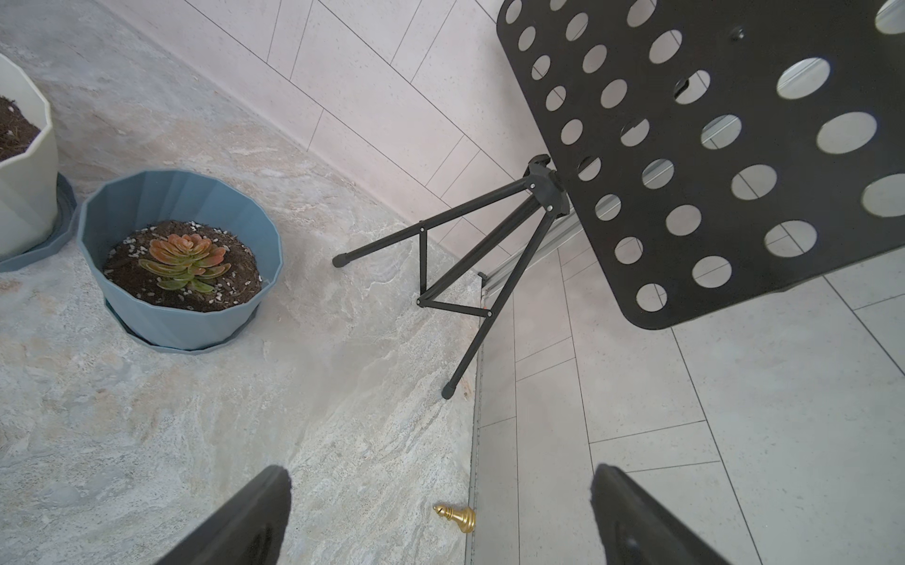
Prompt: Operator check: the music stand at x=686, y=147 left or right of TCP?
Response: right

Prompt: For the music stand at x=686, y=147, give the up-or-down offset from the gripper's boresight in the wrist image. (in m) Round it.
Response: up: 0.08m

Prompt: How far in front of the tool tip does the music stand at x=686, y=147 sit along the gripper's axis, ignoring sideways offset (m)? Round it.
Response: 0.21m

